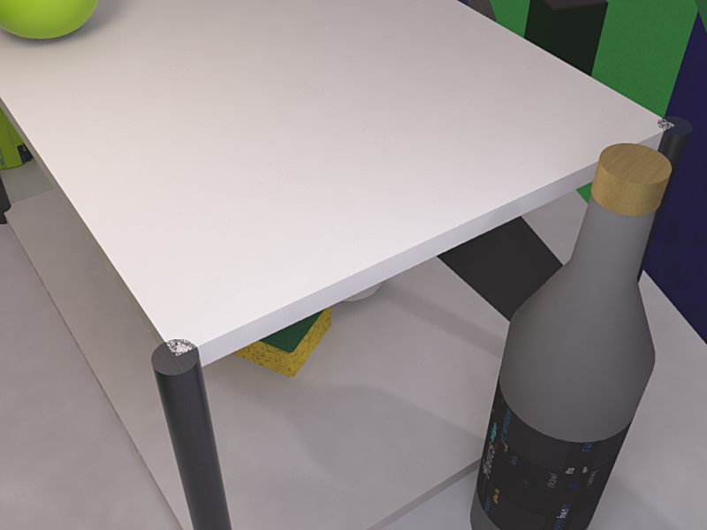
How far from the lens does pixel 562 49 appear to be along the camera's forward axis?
7.601 ft

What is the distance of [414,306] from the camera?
2.230 feet

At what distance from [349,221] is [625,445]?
1.082ft

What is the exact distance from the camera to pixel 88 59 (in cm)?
50.0

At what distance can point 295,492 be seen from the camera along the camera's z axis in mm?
548

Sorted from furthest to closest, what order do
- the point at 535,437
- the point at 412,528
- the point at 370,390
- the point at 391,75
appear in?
the point at 370,390 → the point at 412,528 → the point at 391,75 → the point at 535,437

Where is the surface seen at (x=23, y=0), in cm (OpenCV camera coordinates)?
(-19.6, -15.7, 47.4)

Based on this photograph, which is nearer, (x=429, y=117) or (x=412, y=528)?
(x=429, y=117)

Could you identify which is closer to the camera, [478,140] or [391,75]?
[478,140]

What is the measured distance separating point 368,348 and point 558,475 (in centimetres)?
23.3

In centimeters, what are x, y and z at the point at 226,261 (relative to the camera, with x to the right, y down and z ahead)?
(-5.8, -0.2, 36.5)

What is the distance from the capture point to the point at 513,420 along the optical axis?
1.426 feet

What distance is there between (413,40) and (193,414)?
0.984ft

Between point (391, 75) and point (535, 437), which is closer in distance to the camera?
point (535, 437)

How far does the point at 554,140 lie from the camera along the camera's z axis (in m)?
0.44

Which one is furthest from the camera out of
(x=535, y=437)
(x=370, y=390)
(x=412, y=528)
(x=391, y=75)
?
(x=370, y=390)

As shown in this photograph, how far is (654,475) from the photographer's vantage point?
576 millimetres

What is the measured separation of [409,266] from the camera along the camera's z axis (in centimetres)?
38.1

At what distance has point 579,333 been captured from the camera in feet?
1.26

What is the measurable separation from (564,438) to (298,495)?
20.7 centimetres

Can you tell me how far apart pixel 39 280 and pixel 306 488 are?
330 millimetres

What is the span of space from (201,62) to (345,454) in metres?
0.29

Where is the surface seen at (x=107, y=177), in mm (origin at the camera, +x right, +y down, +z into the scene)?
(-126, -45, 411)
